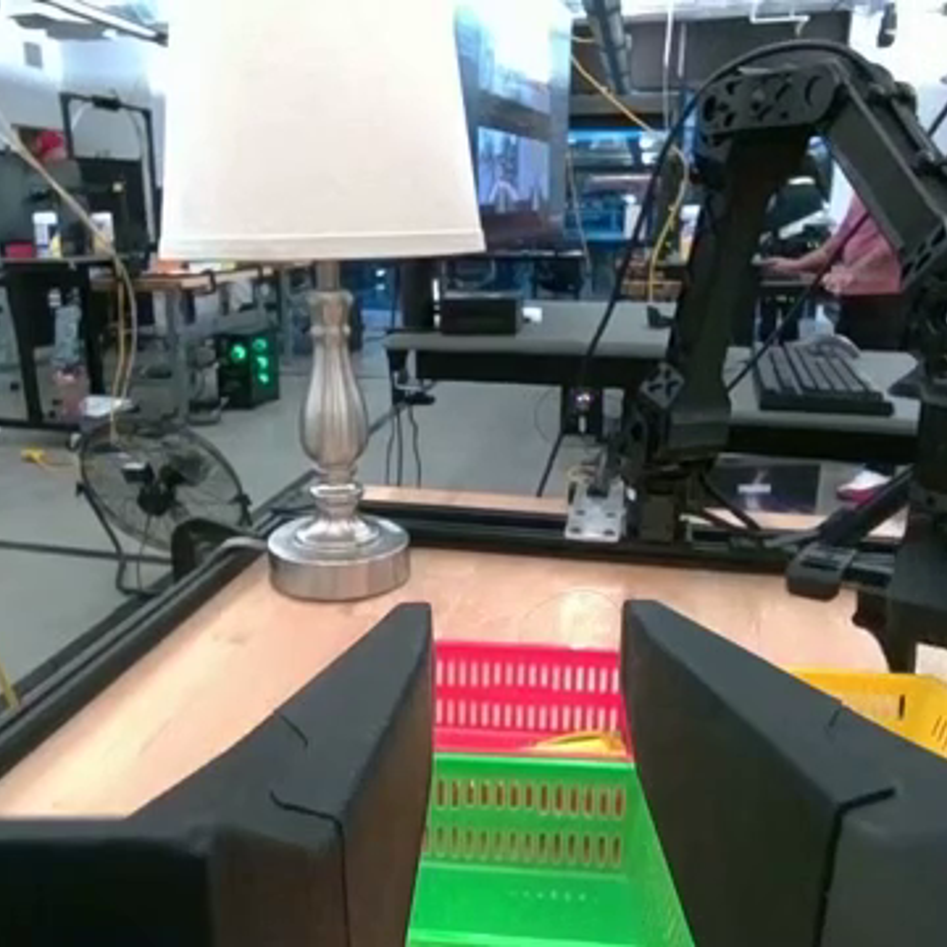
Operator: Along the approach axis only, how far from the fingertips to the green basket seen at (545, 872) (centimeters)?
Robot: about 21.8 cm
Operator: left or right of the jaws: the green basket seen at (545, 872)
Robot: right
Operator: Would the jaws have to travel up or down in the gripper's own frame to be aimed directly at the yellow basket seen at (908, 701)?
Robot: down
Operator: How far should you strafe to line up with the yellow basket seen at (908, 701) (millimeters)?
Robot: right 245 mm
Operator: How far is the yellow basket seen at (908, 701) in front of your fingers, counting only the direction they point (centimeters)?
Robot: about 29.8 cm
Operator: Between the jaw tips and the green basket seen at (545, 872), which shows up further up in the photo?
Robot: the jaw tips
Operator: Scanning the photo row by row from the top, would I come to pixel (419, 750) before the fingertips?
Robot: no
